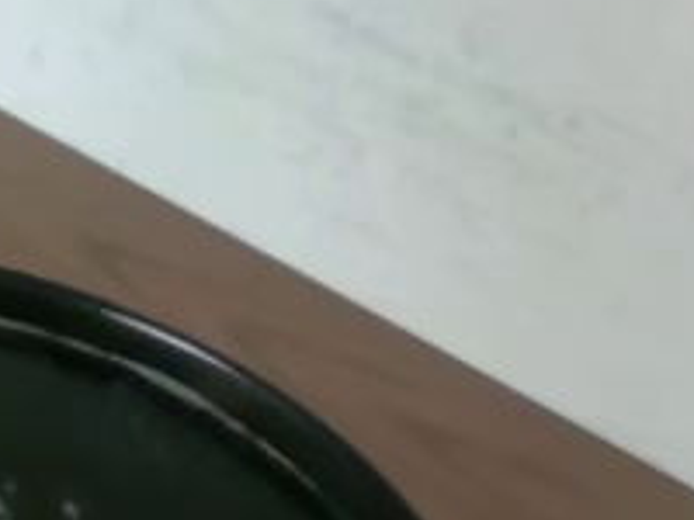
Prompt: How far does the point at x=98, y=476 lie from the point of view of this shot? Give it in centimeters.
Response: about 40.6 centimeters

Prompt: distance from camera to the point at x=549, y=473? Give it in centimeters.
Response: about 56.5 centimeters

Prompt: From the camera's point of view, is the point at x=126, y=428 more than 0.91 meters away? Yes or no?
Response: no

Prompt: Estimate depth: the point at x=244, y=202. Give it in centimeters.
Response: about 67.5 centimeters

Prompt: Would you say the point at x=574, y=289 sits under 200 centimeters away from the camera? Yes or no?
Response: yes

